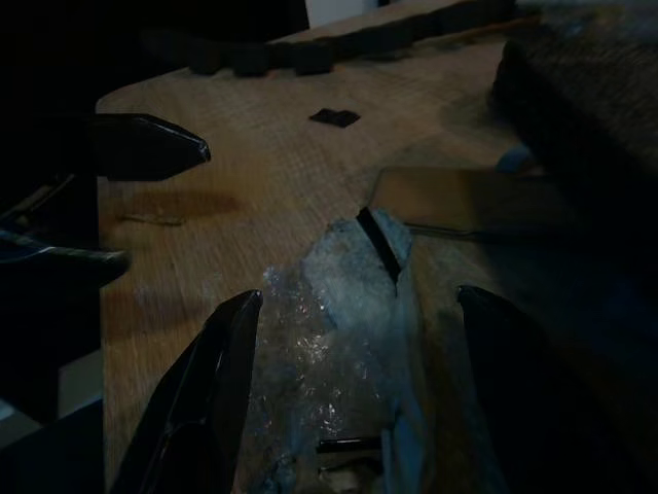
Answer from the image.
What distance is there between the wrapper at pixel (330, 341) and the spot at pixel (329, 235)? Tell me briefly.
It's about 4.1 centimetres.
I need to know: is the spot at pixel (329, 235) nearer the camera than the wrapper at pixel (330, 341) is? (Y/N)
N
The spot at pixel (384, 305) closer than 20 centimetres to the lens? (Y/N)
Y
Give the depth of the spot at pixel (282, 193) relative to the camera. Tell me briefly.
The camera is 19.9 centimetres from the spot at pixel (282, 193).
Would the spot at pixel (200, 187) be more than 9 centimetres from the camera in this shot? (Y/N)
Y
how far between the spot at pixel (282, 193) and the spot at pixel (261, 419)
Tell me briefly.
Close to 11.7 centimetres.
